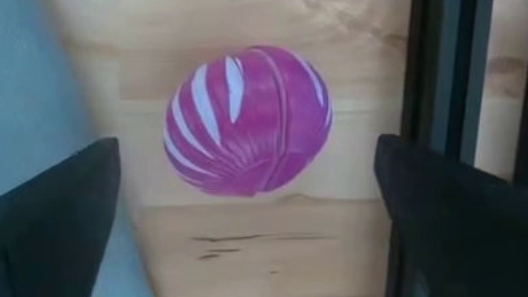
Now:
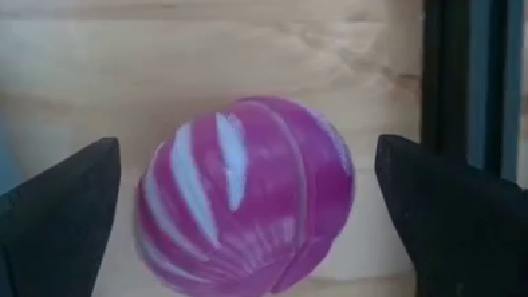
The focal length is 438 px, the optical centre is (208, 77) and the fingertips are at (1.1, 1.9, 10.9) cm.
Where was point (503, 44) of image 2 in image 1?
[472, 12]
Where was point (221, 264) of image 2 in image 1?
[224, 162]
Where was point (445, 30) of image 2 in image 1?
out of view
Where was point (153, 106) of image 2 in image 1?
[181, 51]
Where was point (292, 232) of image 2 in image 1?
[275, 141]
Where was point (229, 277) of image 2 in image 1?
[230, 172]
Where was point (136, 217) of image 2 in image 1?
[165, 129]
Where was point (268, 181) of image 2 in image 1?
[259, 104]
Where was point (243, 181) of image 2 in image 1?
[240, 103]
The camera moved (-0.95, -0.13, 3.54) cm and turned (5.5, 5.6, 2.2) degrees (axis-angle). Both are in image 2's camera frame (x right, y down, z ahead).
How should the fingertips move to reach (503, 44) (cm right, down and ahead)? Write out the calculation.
In image 1: (472, 12)
Lens distortion: small
Corrected for the turn = (472, 12) rotated by (-5.5, -5.6, -2.2) degrees = (413, 48)
Parallax in x = 413 - 503 = -90 px
Pixels from centre = 413 - 208 = 205 px
Depth = (focal length × move right - pixels from centre × move ahead) / parallax = (438 × (-0.95) - 205 × 3.54) / (-90) = (-416.1 - 725.7) / (-90) = -1141.8 / (-90) = 12.7 cm
Right of the camera ≈ 8.7 cm
Down from the camera ≈ -1.0 cm
From the fingertips = (right, down, depth) - fingertips = (8.7, -1.0, 12.7) - (1.1, 1.9, 10.9) = (7.6, -2.9, 1.8) cm
Is that point where the fingertips would close? no
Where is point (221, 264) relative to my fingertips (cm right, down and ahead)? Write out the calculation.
In image 1: (224, 162)
Lens distortion: small
Corrected for the turn = (224, 162) rotated by (-5.5, -5.6, -2.2) degrees = (185, 207)
Parallax in y = 207 - 264 = -57 px
Pixels from centre = 207 - 77 = 130 px
Depth = (focal length × move down - pixels from centre × move ahead) / parallax = (438 × (-0.13) - 130 × 3.54) / (-57) = (-56.94 - 460.2) / (-57) = -517.14 / (-57) = 9.1 cm
Right of the camera = (x - centre x) × depth / focal length = (221 - 208) × 9.1 / 438 = 0.3 cm
Down from the camera = (y - centre y) × depth / focal length = (264 - 77) × 9.1 / 438 = 3.9 cm
From the fingertips = (right, down, depth) - fingertips = (0.3, 3.9, 9.1) - (1.1, 1.9, 10.9) = (-0.8, 2.0, -1.8) cm
Is that point where the fingertips would close? maybe
